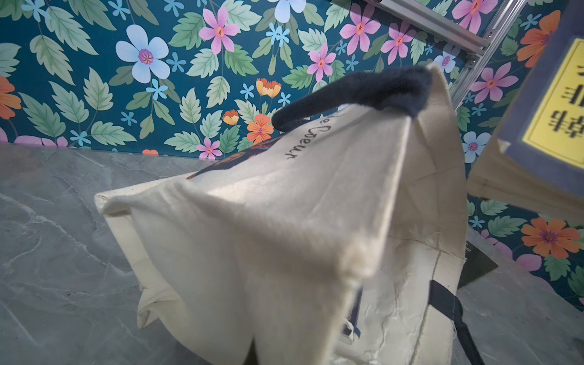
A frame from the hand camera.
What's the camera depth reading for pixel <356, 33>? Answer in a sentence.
The photo places pixel <356, 33> at a depth of 0.468 meters.

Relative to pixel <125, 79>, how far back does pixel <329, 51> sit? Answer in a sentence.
Pixel <329, 51> sits deeper in the scene than pixel <125, 79>, by 0.081 meters.

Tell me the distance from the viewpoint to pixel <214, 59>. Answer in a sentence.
Along the camera's viewing axis, pixel <214, 59> is 0.422 meters out.

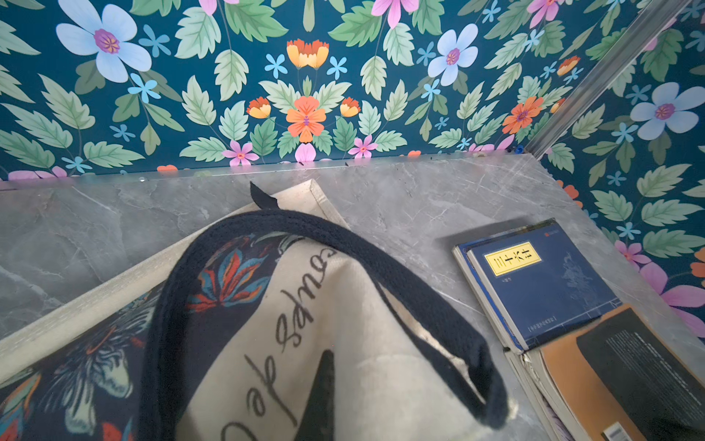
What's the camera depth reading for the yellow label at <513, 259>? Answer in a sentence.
The photo places the yellow label at <513, 259> at a depth of 0.365 meters.

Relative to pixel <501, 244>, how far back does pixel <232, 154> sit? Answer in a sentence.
Pixel <232, 154> sits deeper in the scene than pixel <501, 244>, by 0.083 meters.

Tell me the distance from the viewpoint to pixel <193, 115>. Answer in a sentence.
Along the camera's viewing axis, pixel <193, 115> is 0.392 meters out.

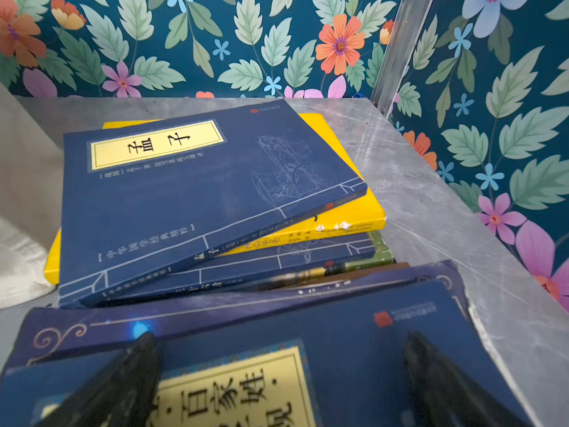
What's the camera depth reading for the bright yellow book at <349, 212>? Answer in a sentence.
The photo places the bright yellow book at <349, 212> at a depth of 0.174 meters.

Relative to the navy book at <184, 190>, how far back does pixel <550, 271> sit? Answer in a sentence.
Pixel <550, 271> sits deeper in the scene than the navy book at <184, 190>, by 0.099 meters.

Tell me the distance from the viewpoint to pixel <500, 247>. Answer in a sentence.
Along the camera's viewing axis, pixel <500, 247> is 0.258 meters out.

